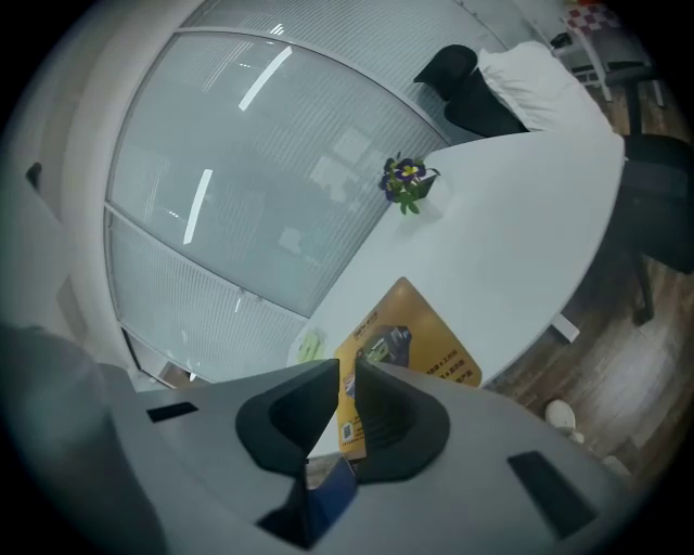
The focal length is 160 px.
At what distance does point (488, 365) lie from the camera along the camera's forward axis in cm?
13.0

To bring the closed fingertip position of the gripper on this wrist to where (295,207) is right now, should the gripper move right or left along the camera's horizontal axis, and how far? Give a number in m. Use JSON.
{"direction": "left", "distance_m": 0.199}

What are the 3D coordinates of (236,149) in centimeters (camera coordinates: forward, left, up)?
(44.8, 42.2, 48.5)

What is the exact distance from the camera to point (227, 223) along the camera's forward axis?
0.567 m

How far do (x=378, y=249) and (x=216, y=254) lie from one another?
27.43 inches

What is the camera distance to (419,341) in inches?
8.88

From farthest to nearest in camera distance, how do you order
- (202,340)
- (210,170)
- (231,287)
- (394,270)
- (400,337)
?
1. (202,340)
2. (231,287)
3. (210,170)
4. (394,270)
5. (400,337)

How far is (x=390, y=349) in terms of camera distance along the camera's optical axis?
26.5 centimetres

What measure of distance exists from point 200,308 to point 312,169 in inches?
35.76

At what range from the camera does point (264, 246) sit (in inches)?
24.91

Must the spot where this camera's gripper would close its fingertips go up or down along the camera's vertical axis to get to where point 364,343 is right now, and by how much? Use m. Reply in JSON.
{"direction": "down", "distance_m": 0.085}

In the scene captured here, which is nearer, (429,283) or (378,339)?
(429,283)

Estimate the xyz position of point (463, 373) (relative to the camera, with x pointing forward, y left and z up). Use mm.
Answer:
(149, -130, -109)

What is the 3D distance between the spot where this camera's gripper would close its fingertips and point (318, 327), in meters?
0.559

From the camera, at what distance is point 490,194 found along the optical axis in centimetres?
21.1

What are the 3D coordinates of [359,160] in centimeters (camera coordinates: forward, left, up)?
(53.4, -3.8, 43.6)

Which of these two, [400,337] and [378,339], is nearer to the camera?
[400,337]

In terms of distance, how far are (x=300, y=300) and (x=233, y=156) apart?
0.680 m

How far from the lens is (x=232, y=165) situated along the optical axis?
47.3cm

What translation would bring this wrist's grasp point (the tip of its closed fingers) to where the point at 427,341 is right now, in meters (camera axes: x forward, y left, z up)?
(0.107, -0.119, -0.039)

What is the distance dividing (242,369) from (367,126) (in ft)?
4.994

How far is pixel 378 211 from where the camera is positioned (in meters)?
0.621

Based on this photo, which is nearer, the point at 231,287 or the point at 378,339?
the point at 378,339

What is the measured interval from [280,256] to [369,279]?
1.354 ft

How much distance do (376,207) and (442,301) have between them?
50.3 cm

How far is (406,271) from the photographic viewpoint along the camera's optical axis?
0.333 m

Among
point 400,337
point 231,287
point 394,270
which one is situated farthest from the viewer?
point 231,287
